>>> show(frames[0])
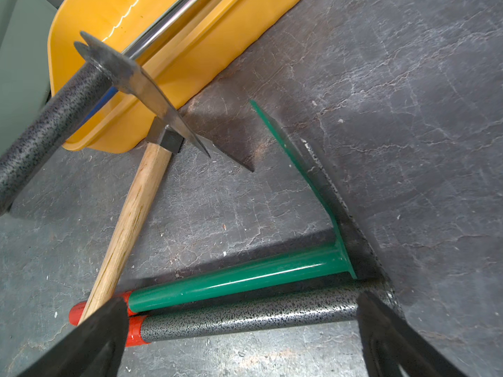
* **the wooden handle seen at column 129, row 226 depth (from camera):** 10.1 inches
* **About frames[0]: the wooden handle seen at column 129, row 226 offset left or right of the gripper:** Left: 4.8 inches
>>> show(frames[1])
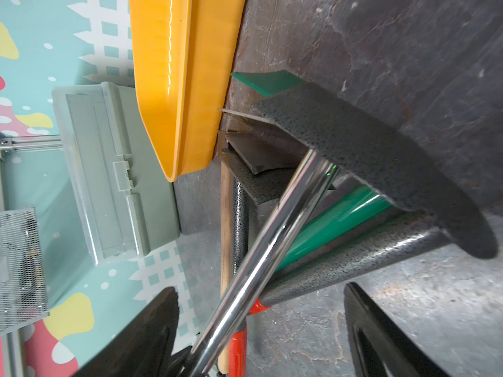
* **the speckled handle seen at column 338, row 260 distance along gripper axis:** 2.1 inches
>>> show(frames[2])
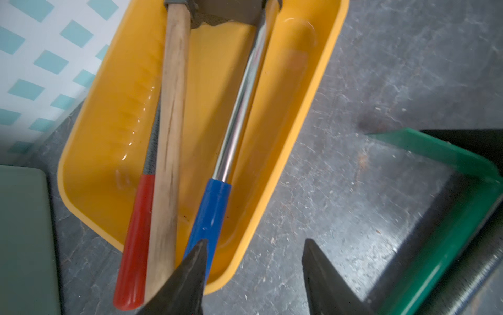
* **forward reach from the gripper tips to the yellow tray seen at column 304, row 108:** 4.1 inches
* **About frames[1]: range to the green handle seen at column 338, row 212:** 6.2 inches
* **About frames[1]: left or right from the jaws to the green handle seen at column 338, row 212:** Right
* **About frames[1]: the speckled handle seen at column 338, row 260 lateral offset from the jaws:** Right: 2.2 inches
